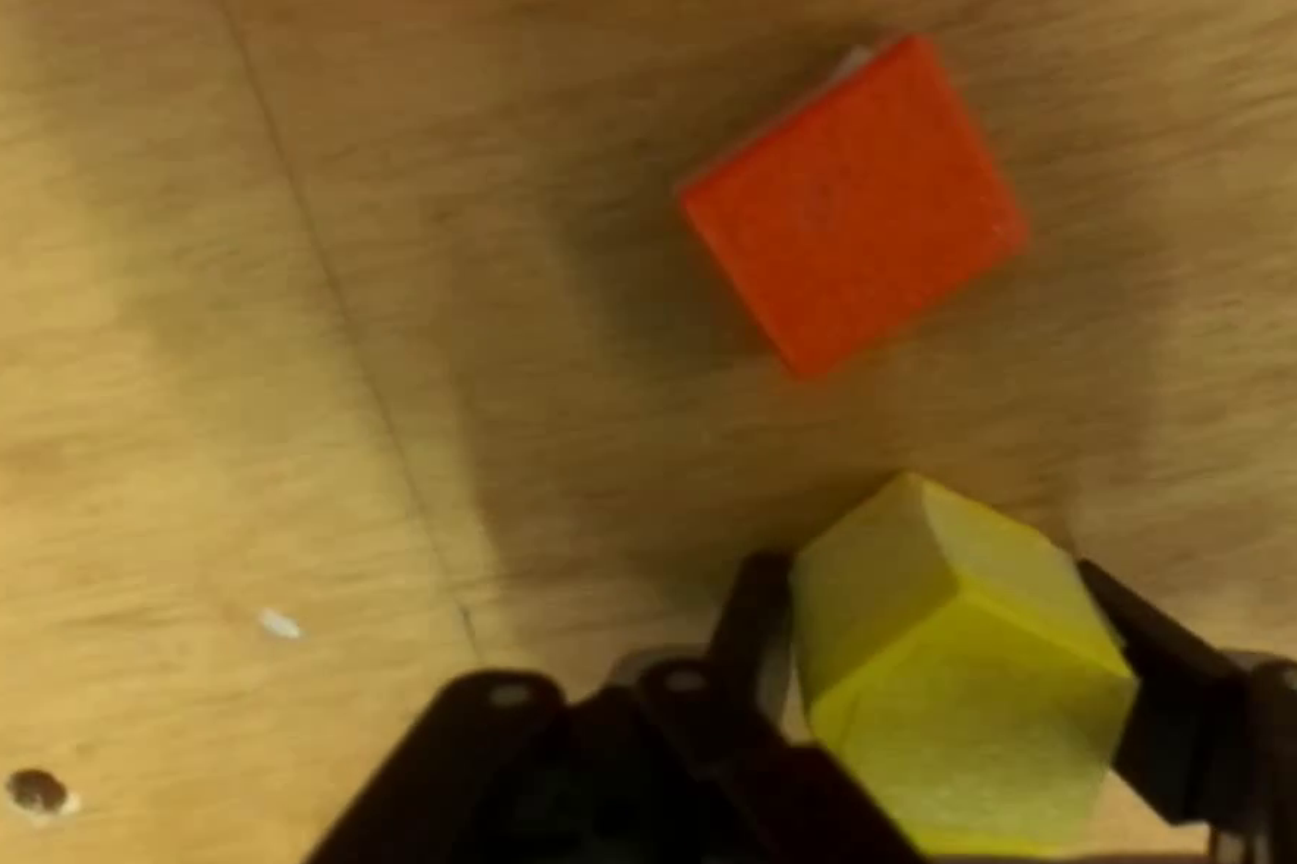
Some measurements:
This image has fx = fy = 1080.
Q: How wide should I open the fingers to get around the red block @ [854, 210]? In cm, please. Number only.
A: 3.3
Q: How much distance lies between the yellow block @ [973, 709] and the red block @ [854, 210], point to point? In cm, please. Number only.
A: 6.0
